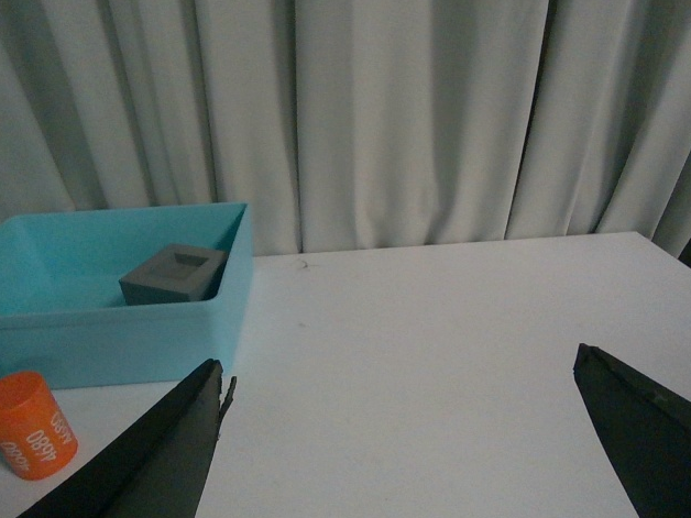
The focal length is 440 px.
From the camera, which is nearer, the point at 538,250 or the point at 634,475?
the point at 634,475

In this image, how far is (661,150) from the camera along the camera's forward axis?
626mm

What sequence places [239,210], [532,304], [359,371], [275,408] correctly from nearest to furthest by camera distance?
[275,408] → [359,371] → [532,304] → [239,210]

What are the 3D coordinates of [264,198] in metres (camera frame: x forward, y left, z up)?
(0.625, 0.115, 0.086)

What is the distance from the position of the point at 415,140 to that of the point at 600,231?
1.176ft

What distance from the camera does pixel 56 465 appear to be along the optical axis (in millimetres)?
366

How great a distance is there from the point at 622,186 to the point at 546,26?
0.271 metres

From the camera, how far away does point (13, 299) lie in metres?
0.560

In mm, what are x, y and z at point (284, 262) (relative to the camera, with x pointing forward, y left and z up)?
(660, 92, -5)

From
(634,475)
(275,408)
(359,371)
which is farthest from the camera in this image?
(359,371)

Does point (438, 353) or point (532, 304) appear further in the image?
point (532, 304)

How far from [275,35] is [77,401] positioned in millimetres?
455

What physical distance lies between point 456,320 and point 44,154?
22.44 inches

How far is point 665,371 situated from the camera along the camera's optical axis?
0.452 metres

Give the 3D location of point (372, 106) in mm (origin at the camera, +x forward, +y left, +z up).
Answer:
(559, -34, 195)

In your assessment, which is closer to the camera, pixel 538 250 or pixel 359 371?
pixel 359 371

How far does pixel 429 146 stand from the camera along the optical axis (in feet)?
2.006

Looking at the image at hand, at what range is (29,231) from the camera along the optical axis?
59.4cm

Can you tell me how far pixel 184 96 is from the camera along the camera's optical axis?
0.537m

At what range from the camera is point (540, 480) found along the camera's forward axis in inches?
13.81

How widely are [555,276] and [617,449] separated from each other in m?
0.571

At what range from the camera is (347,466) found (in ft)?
1.203

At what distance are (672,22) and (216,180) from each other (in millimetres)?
621
